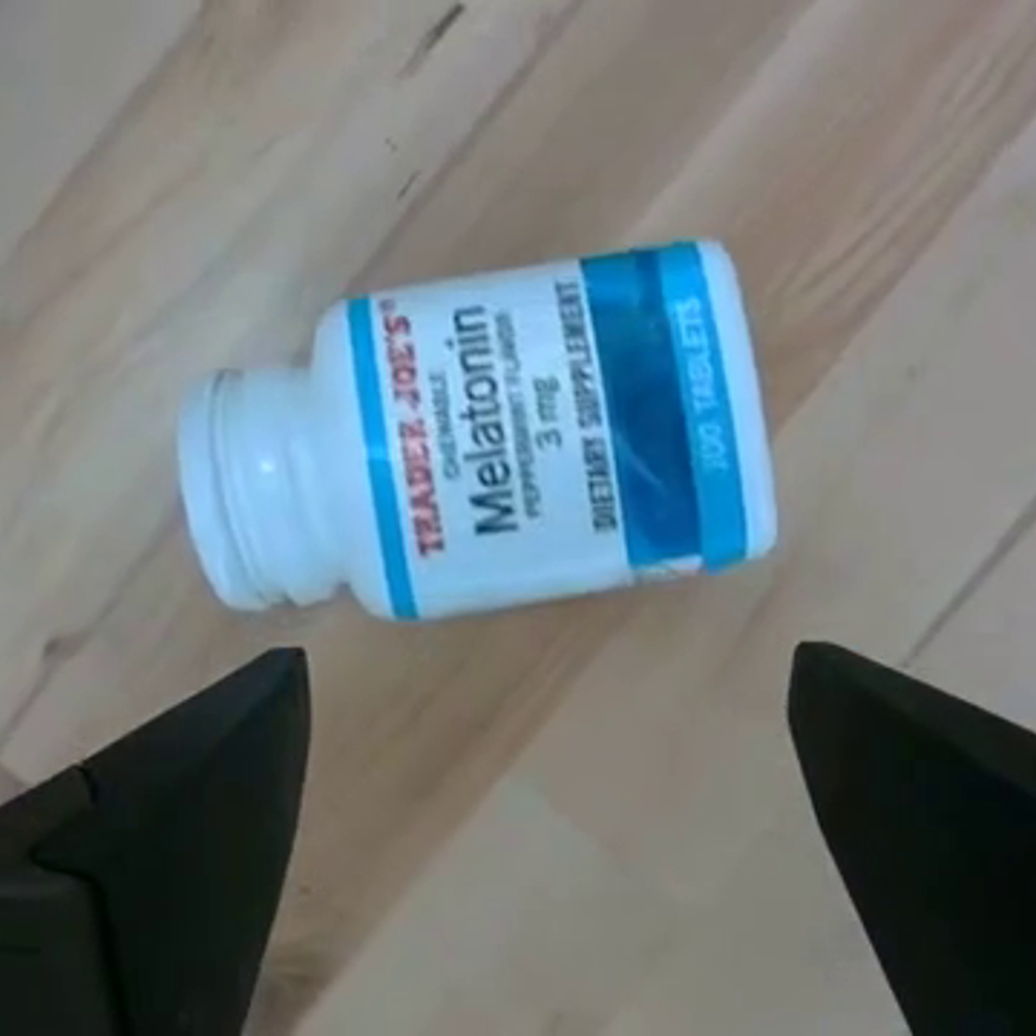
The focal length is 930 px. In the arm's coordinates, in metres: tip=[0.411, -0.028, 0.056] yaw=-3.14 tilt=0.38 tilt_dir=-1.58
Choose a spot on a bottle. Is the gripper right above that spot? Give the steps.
Bottle: pixel (502, 459)
Where the gripper would land: (518, 640)
Gap right in the picture ≈ -0.005 m
Gap up in the picture ≈ 0.029 m
Picture right, in the arm's axes = (cos(yaw), sin(yaw)) = (cos(-3.14), sin(-3.14)) = (-1.000, -0.002)
Picture up, in the arm's axes = (-sin(yaw), cos(yaw)) = (0.002, -1.000)
Move = gap right · picture right + gap up · picture up = -0.005 · (-1.000, -0.002) + 0.029 · (0.002, -1.000) = (0.005, -0.029) m
Target = tip + move = (0.411, -0.028) + (0.005, -0.029) = (0.416, -0.057) m
Length of the move = √(0.005² + (-0.029)²) = 0.029 m
Lined up (within 0.02 m)? 0.029 ≥ 0.02, so no
